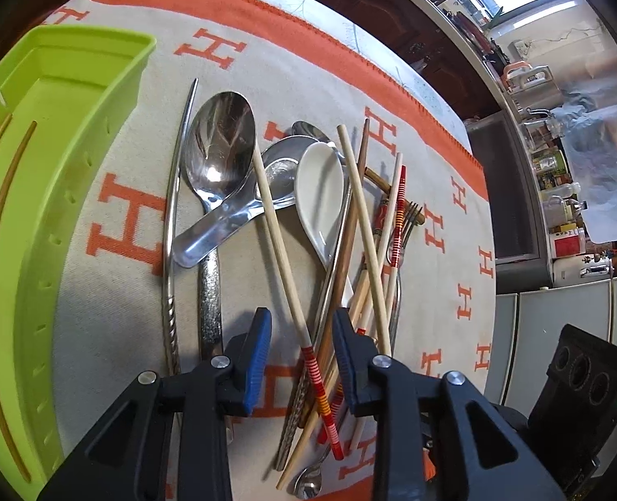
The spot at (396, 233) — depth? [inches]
7.3 in.
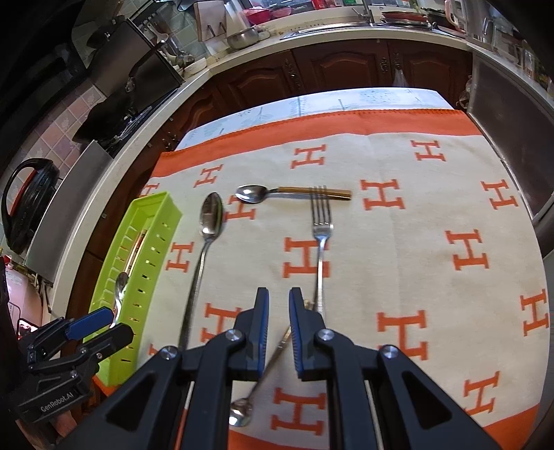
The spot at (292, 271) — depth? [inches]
8.0 in.
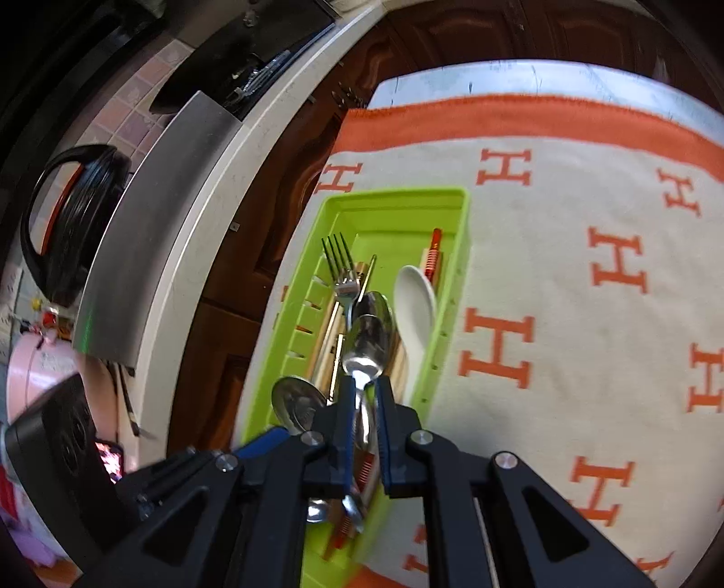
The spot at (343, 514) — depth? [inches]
6.4 in.
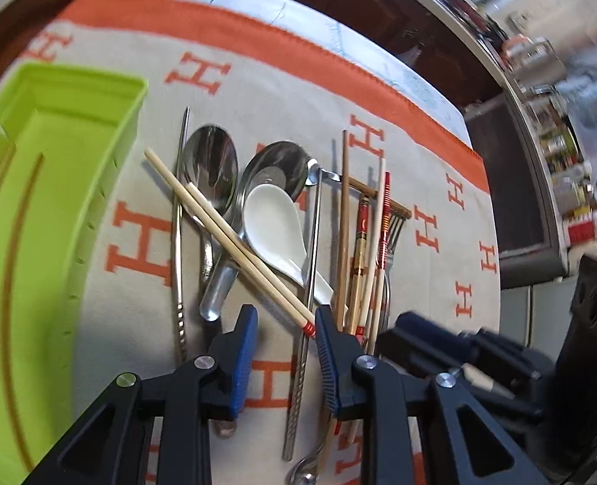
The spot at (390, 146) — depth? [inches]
10.6 in.
